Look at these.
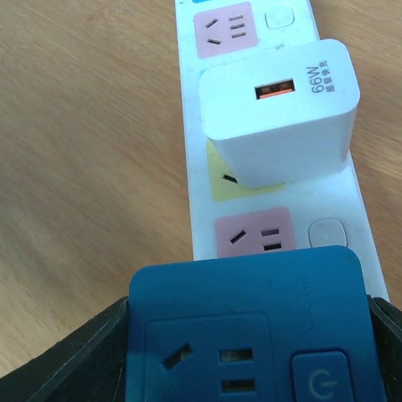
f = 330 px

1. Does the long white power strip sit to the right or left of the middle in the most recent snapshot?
right
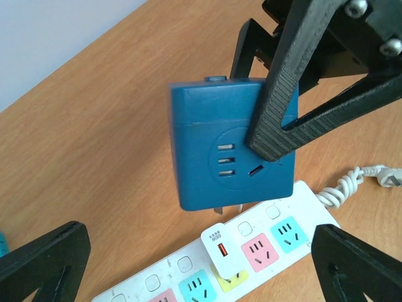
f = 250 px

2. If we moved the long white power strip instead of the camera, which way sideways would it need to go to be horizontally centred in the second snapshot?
left
